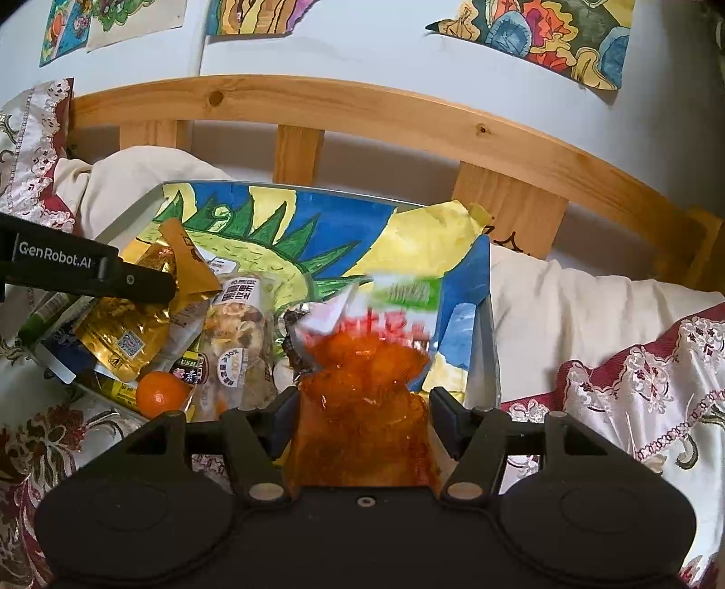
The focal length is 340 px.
Estimate how far the mandarin at [161, 393] lies from the point at [292, 116] in the physical scene. I need it in mm. A rough figure will do. Say it as you would aloud.

Two hundred eighty-five millimetres.

Work out how far the grey tray at [492, 345] is from the camera's viewpoint. I need it in mm. A rough figure will do. Say it as you would aloud.

One hundred ninety-two millimetres.

camera to the mandarin at [161, 393] distance pls
I need it in mm. A rough figure will do. Say it as you would aloud.

One hundred forty-seven millimetres.

What's the depth of the orange snack bag at [363, 408] in this frame, in mm? A rough figure will do. Say it as you would aloud.

One hundred thirty millimetres.

how far apart the grey tray at [492, 345] and the point at [297, 55]
I need it in mm. A rough figure will do. Say it as you would aloud.

Three hundred eighty-four millimetres.

Which object lies further away from the lens, the point at [388, 416] or the point at [297, 55]?

The point at [297, 55].

From the camera, how far is the point at [343, 307], in mm? A rough figure will do. Say it as you would aloud.

One hundred fifty millimetres.

In the actual world, the point at [176, 139] is how far from the orange snack bag at [363, 408], in mm? A rough figure will do. Say it as you would aloud.

Three hundred ninety-four millimetres.

